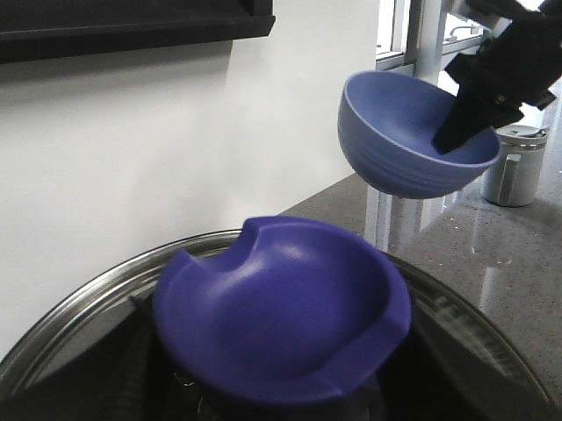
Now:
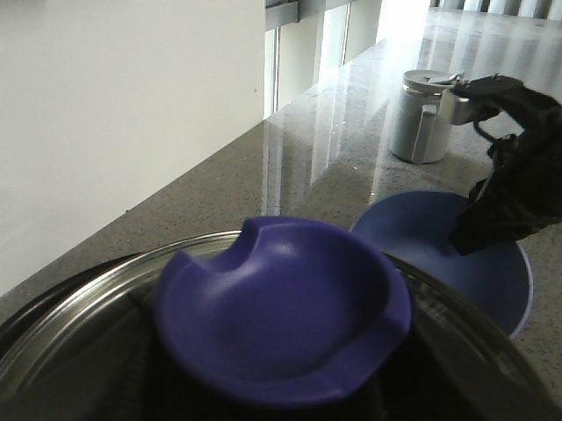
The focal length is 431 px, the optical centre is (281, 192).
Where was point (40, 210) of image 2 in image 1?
[207, 214]
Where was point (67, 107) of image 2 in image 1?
[230, 147]
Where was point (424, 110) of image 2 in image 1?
[508, 159]
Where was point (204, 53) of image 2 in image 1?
[322, 111]
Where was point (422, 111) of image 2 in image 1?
[506, 159]
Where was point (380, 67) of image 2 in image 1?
hidden
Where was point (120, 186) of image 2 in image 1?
[256, 205]
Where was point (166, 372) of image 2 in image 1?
on the gripper
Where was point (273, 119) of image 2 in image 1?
hidden
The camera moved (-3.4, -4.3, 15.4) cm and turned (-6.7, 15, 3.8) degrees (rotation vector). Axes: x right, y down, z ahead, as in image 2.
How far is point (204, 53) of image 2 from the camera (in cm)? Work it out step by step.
Match in image 1: (322, 111)
Lens distortion: small
Without the rotation = (322, 111) rotated by (6.7, -15, -3.8) degrees = (200, 57)
Disparity in x = 200 - 204 = -4 px, too small to triangulate
Depth ≈ 56.7 cm
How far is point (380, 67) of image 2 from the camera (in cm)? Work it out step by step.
Match in image 1: hidden, so can't triangulate
Depth ≈ 112.8 cm
